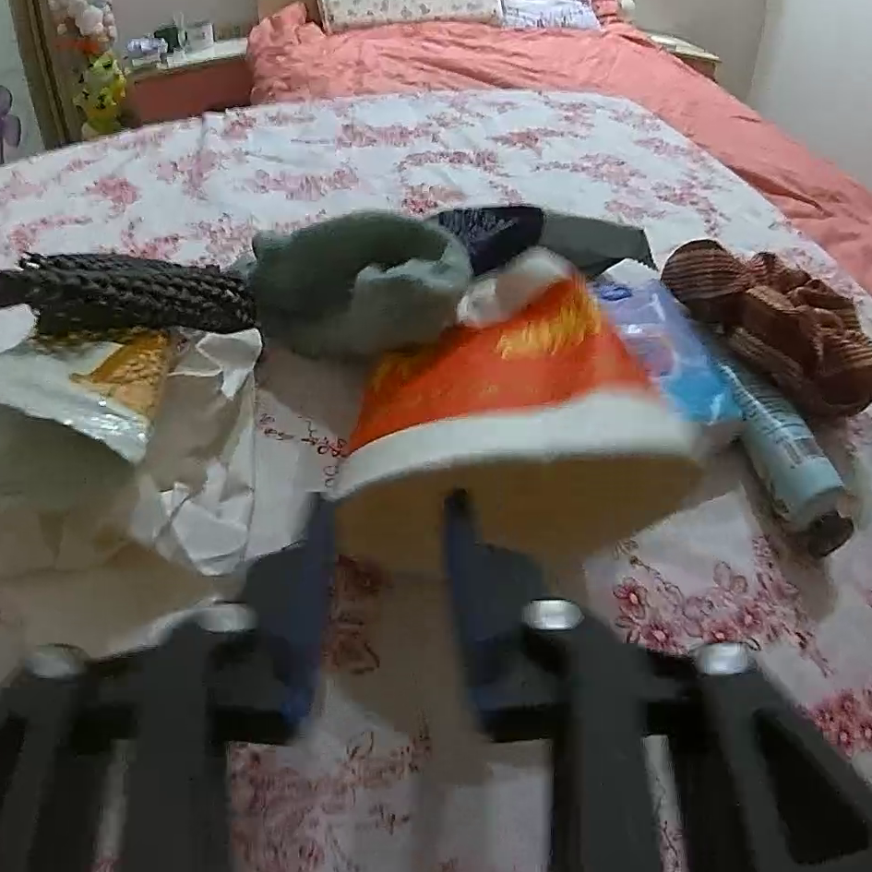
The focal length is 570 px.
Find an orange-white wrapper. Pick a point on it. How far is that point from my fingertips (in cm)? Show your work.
Where the fingertips would meet: at (390, 524), depth ≈ 13.1 cm
Orange-white wrapper: at (530, 407), depth ≈ 11.4 cm
Forward = object depth - fingertip depth = 11.4 - 13.1 = -1.7 cm
Right of the fingertips ≈ 2.9 cm
Down from the fingertips ≈ -2.8 cm
Total distance = √(forward² + right² + down²) = √((-1.7)² + 2.9² + (-2.8)²) = 4.4 cm
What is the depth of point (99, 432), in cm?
8.3
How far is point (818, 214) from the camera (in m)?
0.85
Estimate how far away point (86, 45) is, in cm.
158.1
